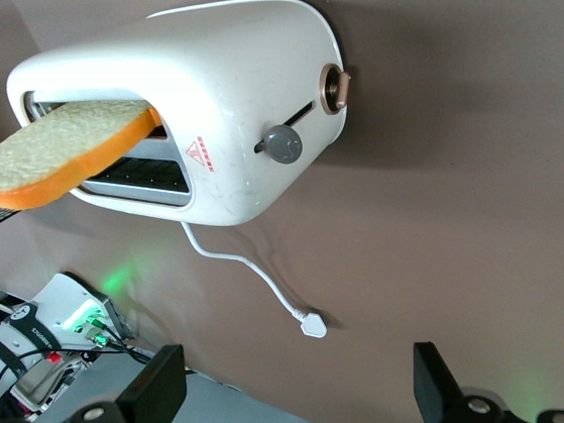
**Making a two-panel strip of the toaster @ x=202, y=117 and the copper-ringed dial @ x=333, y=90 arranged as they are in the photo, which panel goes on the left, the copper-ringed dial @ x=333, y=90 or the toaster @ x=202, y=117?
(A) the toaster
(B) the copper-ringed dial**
A

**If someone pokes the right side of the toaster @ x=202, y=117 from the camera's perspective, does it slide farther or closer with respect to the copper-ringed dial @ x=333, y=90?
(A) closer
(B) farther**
B

